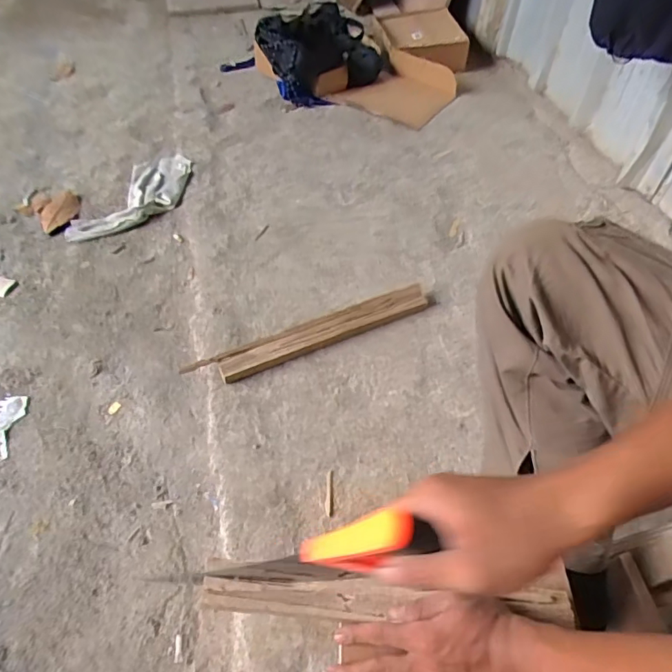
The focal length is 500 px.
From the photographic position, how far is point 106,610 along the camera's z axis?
0.68 metres

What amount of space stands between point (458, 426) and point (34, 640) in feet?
2.23

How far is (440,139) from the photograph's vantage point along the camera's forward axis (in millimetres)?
1397

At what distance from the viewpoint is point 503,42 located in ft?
5.88

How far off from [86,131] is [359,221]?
2.652 ft

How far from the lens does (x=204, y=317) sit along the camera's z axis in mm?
985

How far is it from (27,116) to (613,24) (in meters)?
1.42

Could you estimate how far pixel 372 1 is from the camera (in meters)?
1.98

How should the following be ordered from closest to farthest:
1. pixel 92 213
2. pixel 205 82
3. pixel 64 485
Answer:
1. pixel 64 485
2. pixel 92 213
3. pixel 205 82

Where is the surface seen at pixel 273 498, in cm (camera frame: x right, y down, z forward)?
(-9.5, 24.9, 76.1)

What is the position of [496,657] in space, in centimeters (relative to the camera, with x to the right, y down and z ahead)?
(12.9, 25.9, 40.0)

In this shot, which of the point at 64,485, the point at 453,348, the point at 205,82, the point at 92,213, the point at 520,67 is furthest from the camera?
the point at 520,67

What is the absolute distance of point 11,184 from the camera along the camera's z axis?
1199mm

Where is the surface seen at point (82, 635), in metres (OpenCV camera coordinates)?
(-0.337, 0.399, 0.663)

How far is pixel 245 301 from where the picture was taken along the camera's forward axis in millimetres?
1002

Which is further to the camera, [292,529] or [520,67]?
[520,67]

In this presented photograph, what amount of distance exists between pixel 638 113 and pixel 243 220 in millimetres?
997

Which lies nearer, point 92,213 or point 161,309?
point 161,309

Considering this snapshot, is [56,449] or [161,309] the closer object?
[56,449]

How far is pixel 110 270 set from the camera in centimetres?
105.9

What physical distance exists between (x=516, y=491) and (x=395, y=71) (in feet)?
5.33

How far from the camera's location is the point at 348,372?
910 mm

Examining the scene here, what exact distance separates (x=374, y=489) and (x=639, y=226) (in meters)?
0.93
